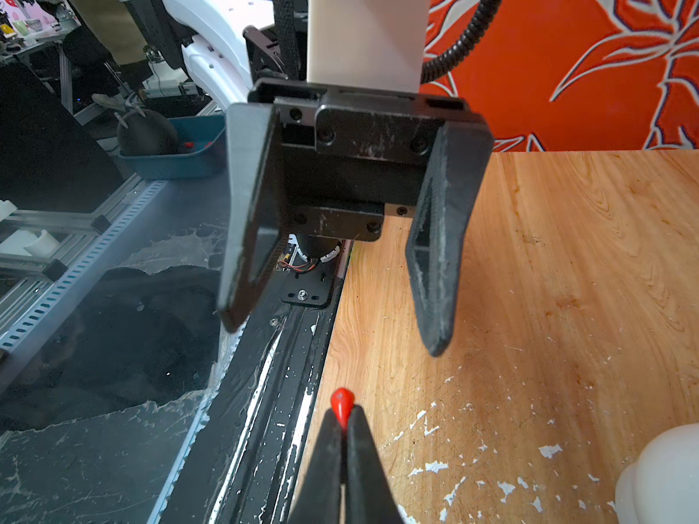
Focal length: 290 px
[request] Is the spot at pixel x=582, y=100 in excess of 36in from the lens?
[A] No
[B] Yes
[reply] A
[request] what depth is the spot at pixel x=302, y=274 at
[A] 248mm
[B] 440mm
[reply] B
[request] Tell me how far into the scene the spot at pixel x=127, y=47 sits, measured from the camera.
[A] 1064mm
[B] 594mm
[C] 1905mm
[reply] A
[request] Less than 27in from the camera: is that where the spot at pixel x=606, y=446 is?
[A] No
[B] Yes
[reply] B
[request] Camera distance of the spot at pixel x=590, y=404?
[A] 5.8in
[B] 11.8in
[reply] B
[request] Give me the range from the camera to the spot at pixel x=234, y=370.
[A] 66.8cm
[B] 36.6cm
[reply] B
